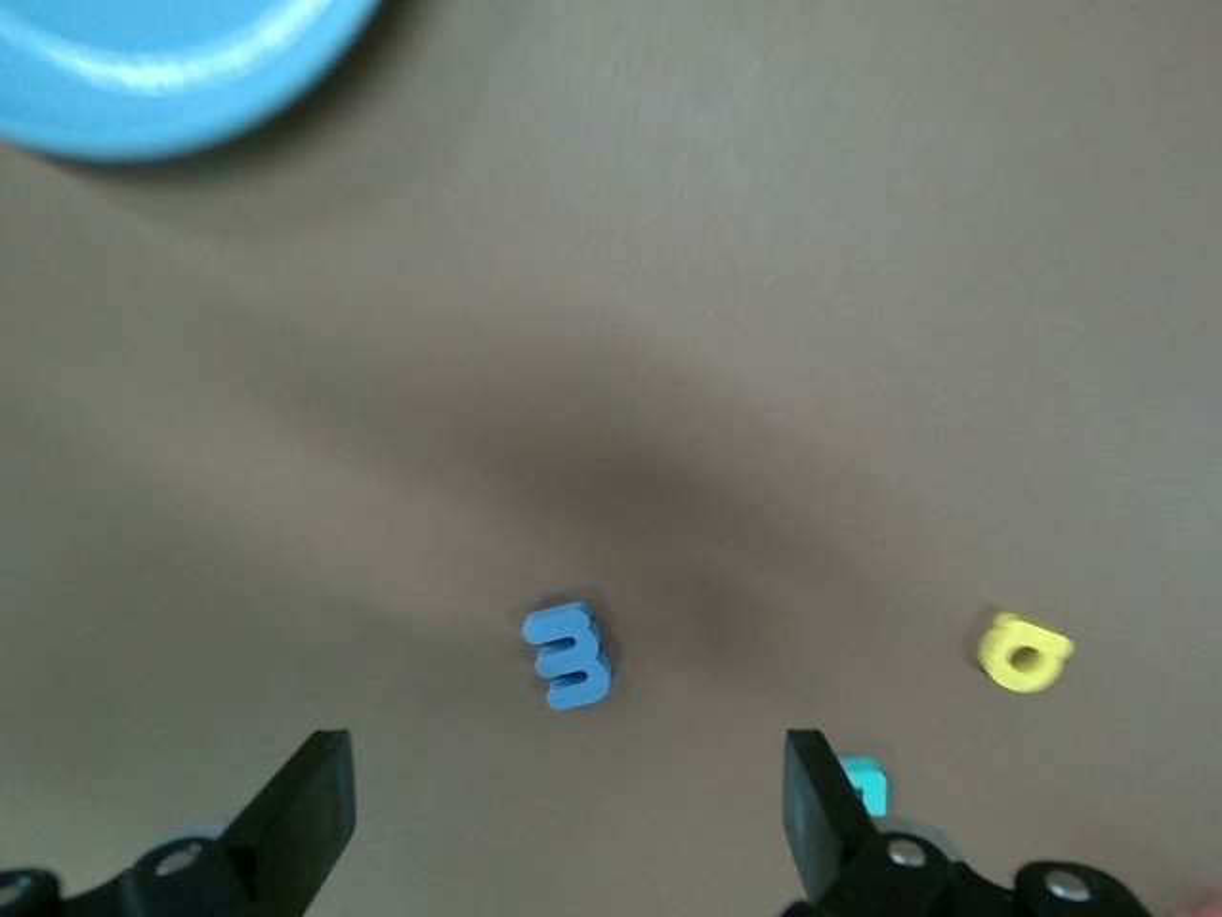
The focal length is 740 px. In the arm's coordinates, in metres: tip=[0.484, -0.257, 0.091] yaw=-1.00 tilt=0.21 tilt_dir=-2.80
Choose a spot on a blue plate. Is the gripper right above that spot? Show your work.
Blue plate: pixel (111, 81)
Where the gripper would land: (599, 570)
Error right in the picture ≈ -0.133 m
Error up in the picture ≈ 0.154 m
Picture right, in the arm's axes = (cos(yaw), sin(yaw)) = (cos(-1.00), sin(-1.00)) = (0.540, -0.841)
Picture up, in the arm's axes = (-sin(yaw), cos(yaw)) = (0.841, 0.540)
Move = error right × picture right + error up × picture up = -0.133 × (0.540, -0.841) + 0.154 × (0.841, 0.540) = (0.058, 0.195) m
New position = tip + move = (0.484, -0.257) + (0.058, 0.195) = (0.542, -0.062) m
Distance to move = √(0.058² + 0.195²) = 0.203 m
Lined up (within 0.02 m)? 0.203 ≥ 0.02, so no
